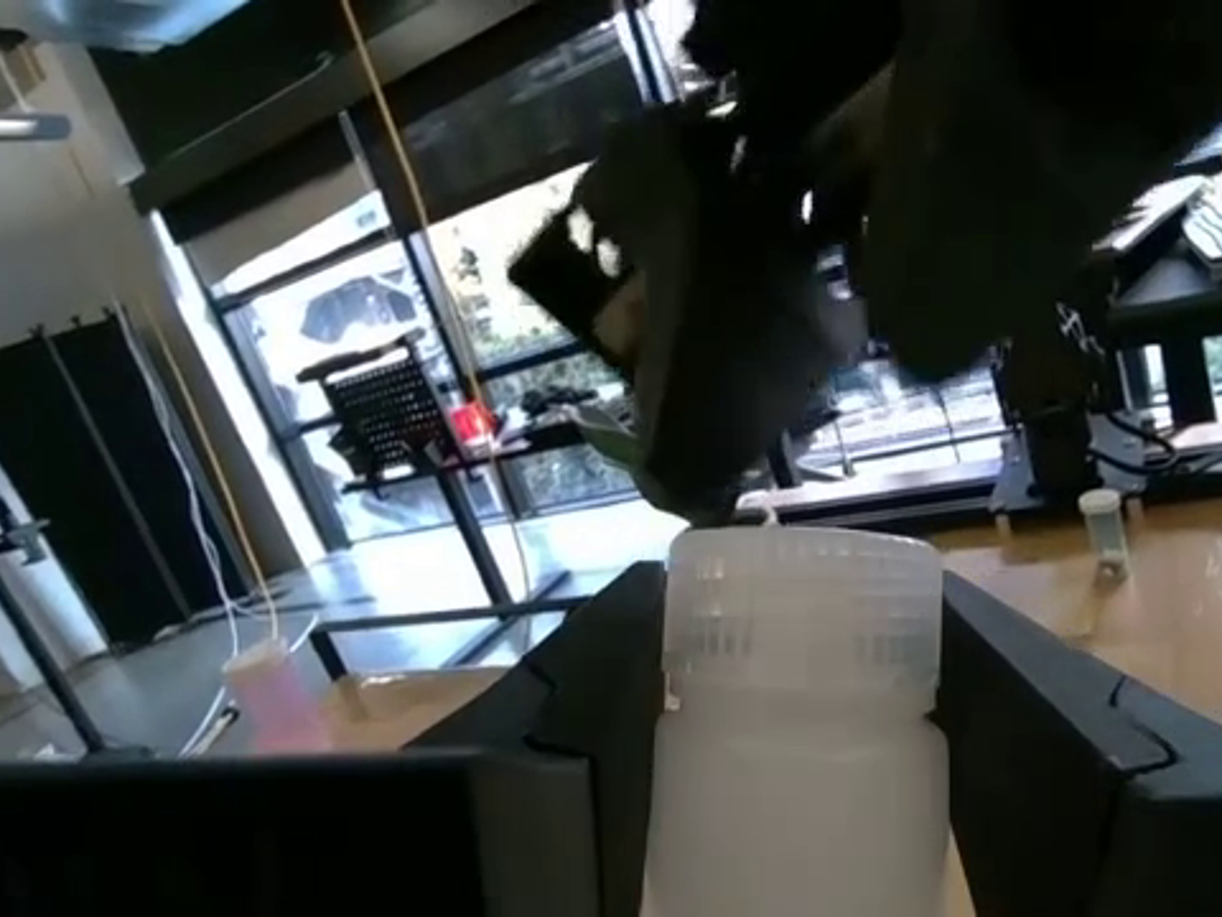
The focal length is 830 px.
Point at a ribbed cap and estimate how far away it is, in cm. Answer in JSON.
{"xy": [803, 610], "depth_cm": 8.6}
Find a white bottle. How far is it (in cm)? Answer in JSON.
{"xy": [803, 829], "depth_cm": 8.3}
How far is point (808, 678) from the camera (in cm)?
8.5
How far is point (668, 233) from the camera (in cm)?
14.7
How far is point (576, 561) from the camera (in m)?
3.571
